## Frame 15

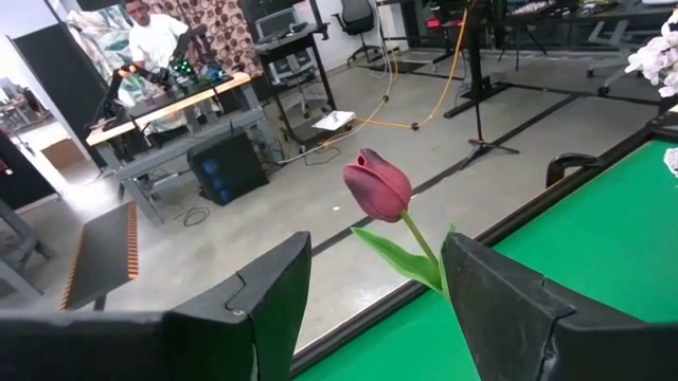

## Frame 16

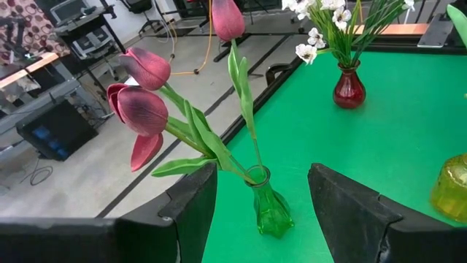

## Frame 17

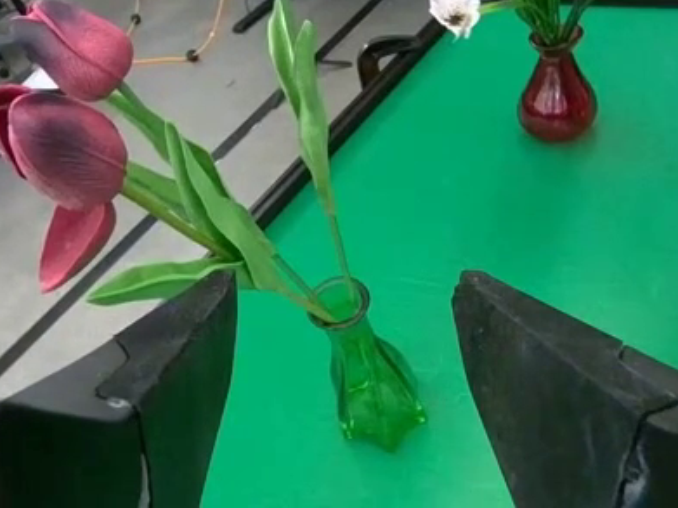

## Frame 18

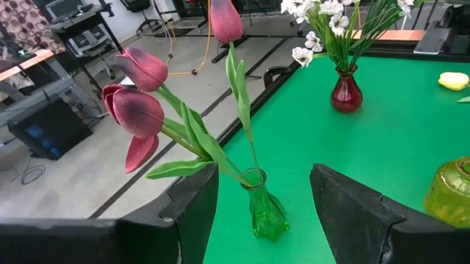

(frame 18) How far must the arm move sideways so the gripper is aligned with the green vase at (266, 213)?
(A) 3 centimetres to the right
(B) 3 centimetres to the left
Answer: A
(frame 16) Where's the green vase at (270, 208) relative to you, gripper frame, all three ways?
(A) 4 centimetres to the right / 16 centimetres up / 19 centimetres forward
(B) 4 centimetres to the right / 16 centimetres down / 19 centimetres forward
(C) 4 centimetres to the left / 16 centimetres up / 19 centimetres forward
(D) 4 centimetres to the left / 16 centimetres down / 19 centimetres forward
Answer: B
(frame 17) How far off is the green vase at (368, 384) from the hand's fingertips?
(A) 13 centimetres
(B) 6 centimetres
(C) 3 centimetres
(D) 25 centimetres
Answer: D
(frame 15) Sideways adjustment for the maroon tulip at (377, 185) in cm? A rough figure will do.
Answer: 1 centimetre to the right
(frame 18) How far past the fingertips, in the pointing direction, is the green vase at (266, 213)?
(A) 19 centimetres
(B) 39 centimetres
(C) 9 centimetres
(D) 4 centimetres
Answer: A
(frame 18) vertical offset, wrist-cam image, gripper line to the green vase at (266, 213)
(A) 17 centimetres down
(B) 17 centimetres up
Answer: A
